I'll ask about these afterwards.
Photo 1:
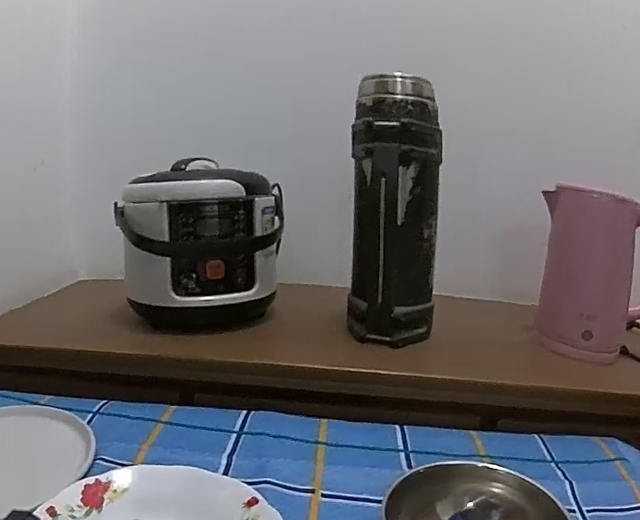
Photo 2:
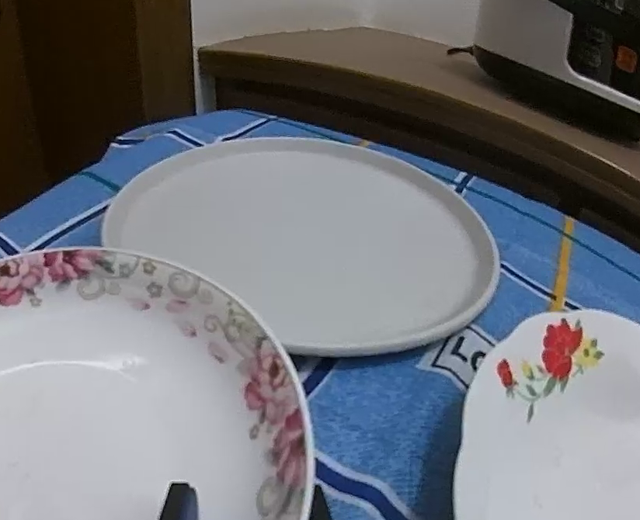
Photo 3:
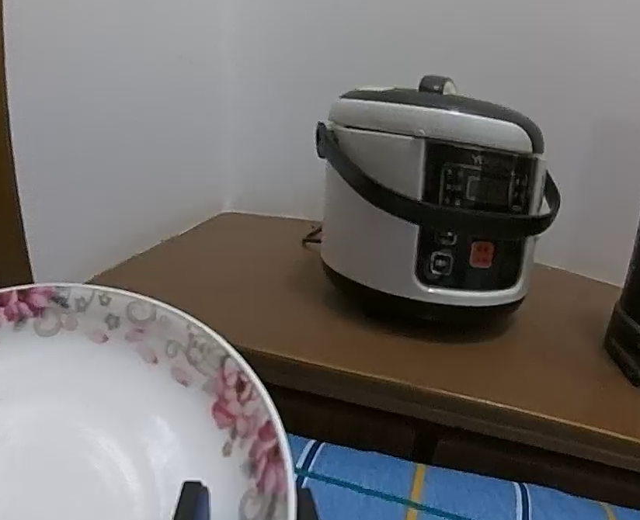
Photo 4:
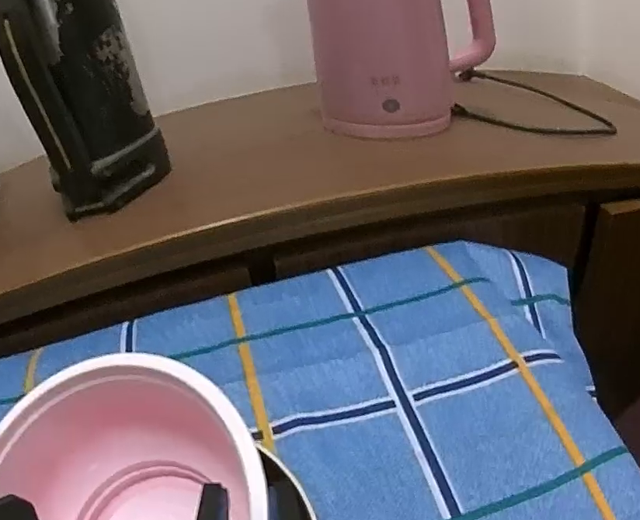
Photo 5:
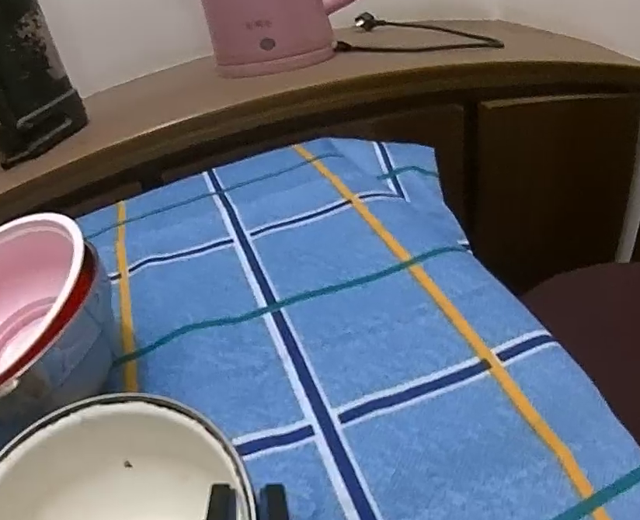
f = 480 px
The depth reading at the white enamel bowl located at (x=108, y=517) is 5.5 inches.
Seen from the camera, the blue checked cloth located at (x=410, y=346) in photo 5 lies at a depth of 8.4 inches.
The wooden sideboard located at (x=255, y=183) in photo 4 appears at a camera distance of 16.0 inches.
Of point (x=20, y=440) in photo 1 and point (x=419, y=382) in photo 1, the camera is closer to point (x=20, y=440) in photo 1.
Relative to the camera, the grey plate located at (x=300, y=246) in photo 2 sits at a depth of 9.3 inches.
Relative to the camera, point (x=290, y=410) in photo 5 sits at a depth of 7.4 inches.
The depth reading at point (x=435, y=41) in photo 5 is 23.5 inches.
